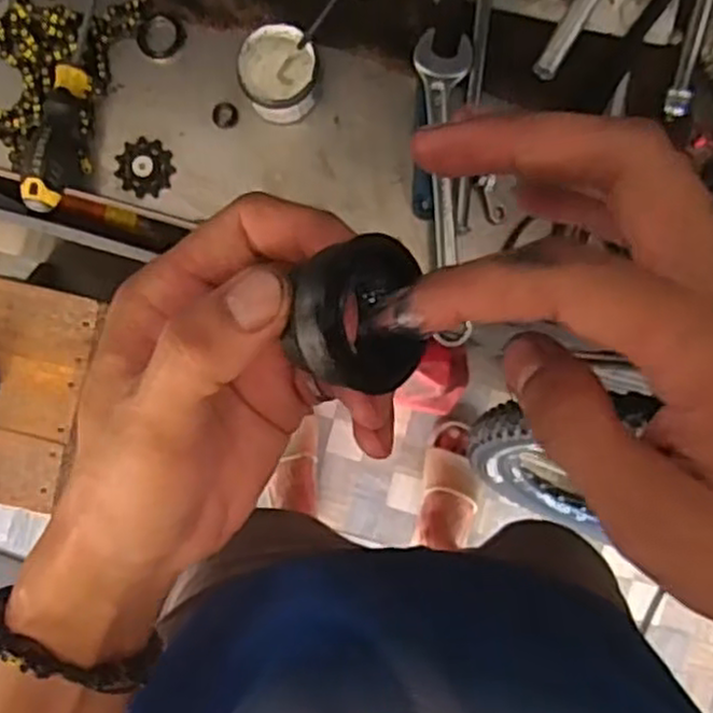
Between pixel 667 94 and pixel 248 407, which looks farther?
pixel 667 94

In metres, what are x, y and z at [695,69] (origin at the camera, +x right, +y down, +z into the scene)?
(0.235, -0.201, 0.562)

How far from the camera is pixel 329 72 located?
0.557 m

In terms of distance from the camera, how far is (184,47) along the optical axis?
22.08 inches

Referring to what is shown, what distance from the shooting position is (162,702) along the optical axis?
0.419 meters

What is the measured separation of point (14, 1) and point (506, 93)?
370mm

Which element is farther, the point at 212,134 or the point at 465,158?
the point at 212,134

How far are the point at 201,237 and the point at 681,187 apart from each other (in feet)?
0.455

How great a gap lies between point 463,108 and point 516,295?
0.406 metres

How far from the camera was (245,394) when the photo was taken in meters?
0.275

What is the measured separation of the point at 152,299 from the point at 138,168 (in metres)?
0.349

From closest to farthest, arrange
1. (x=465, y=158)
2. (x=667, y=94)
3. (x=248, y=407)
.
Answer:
1. (x=465, y=158)
2. (x=248, y=407)
3. (x=667, y=94)

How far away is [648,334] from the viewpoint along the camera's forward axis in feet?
0.589

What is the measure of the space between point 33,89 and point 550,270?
0.498 m

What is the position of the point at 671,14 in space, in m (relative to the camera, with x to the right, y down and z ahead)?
(0.218, -0.240, 0.561)

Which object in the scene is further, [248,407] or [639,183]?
[248,407]

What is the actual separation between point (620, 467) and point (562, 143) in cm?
8.4

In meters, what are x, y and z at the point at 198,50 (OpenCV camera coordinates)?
(-0.118, -0.226, 0.560)

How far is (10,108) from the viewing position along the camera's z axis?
1.830 ft

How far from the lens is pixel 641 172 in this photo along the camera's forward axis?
0.200m

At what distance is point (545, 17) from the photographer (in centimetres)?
56.1

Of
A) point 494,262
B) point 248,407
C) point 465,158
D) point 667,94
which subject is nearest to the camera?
point 494,262

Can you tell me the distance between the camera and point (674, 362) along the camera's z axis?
7.10 inches
